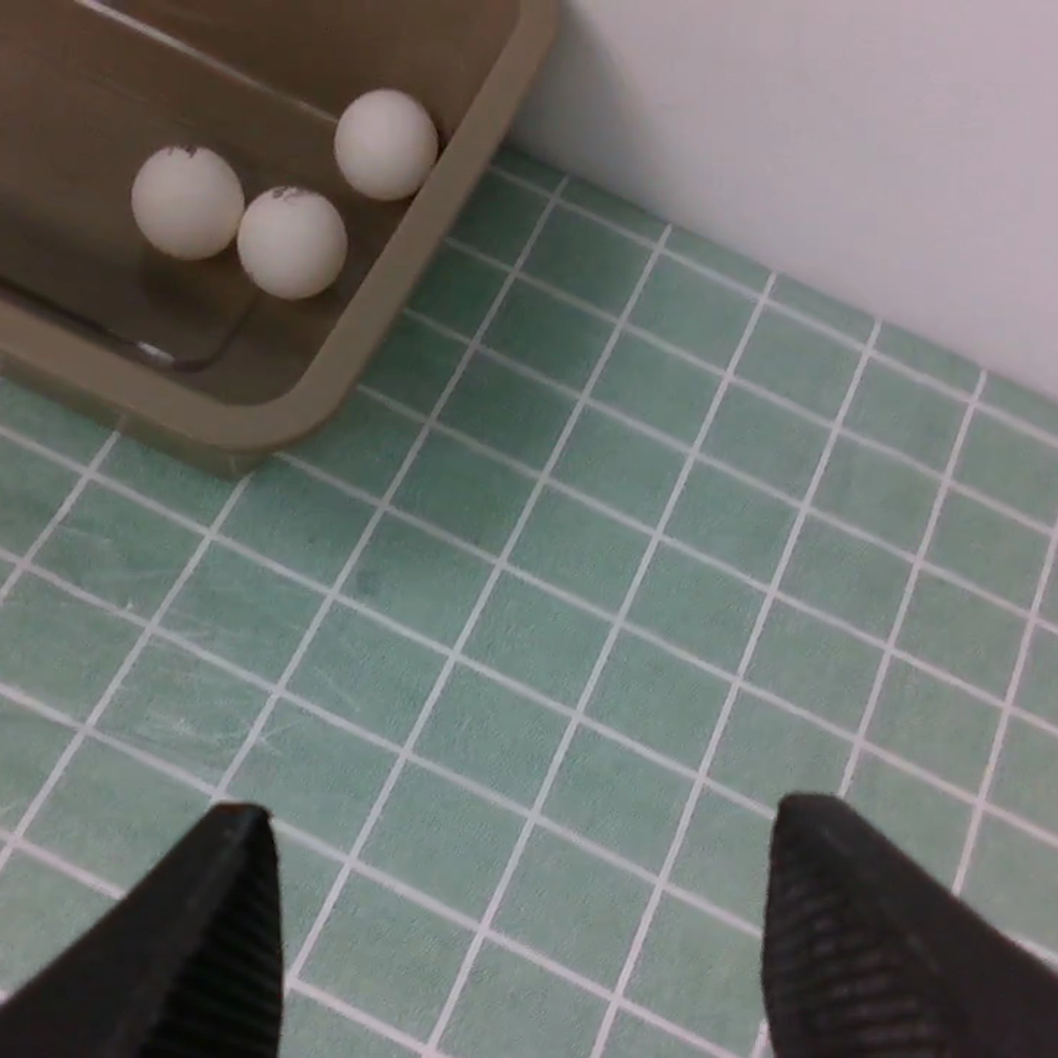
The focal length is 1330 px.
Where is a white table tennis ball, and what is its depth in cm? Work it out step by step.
Pixel: (385, 141)
Edge pixels: (361, 191), (409, 96)
Apparent size = sqrt((409 - 361)^2 + (191 - 96)^2) = 106 px
Real size: about 3.9 cm
Distance = focal length * real size / apparent size = 1330 * 3.9 / 106 = 48.9 cm
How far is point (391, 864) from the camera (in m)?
0.430
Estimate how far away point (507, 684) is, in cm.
46.2
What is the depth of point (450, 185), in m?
0.420
